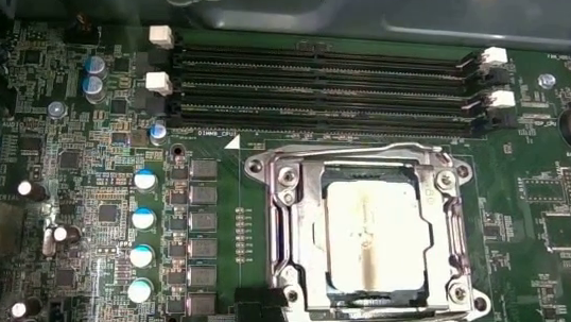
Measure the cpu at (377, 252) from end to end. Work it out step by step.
Actual size ≈ 4.4 cm
Edge pixels: (376, 180), (378, 292)
Size in the image = √((378 − 376)² + (292 − 180)²) = 112 px
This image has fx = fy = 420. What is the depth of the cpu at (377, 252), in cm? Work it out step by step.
Depth = focal length × actual size / size in the image = 420 × 4.4 / 112 = 16.5 cm
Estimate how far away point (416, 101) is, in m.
0.19
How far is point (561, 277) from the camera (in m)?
0.18
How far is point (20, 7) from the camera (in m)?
0.17
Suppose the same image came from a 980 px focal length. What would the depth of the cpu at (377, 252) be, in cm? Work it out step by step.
Depth = focal length × actual size / size in the image = 980 × 4.4 / 112 = 38.5 cm
